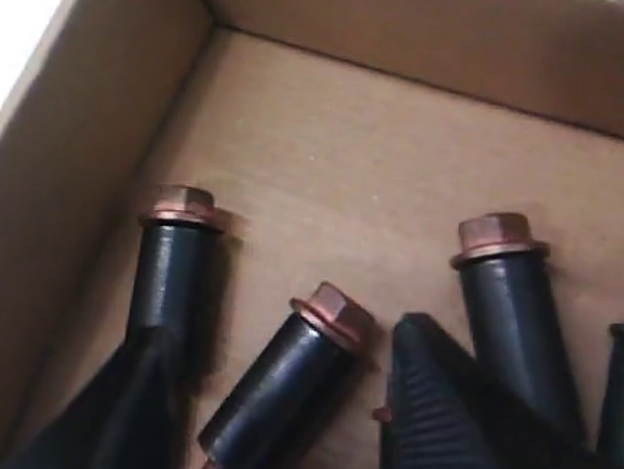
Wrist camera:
(1) From the camera, how far is pixel x=557, y=222? Reply in plain English.
Solution: 16 centimeters.
(2) Measure the straight-line distance from the black sleeve seen at x=173, y=279 to pixel x=331, y=222. Reply in plain English.
Solution: Around 4 centimeters.
(3) Looking at this photo, what's the depth of the black sleeve seen at x=173, y=279? Reply in plain English.
Solution: The camera is 15 centimeters from the black sleeve seen at x=173, y=279.
(4) Please give distance of pixel x=557, y=222 from pixel x=237, y=308. Reply in plain English.
Solution: 7 centimeters
